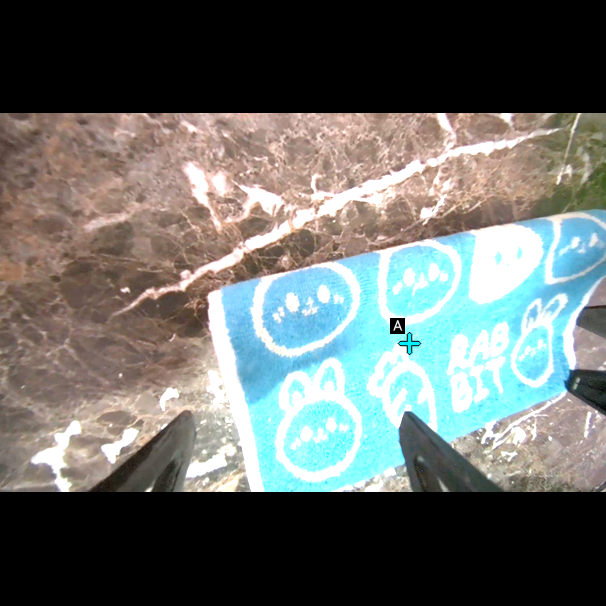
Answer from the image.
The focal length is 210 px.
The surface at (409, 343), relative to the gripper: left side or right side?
Right
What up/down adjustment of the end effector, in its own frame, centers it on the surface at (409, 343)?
0.011 m up
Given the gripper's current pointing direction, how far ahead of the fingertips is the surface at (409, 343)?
Approx. 0.040 m
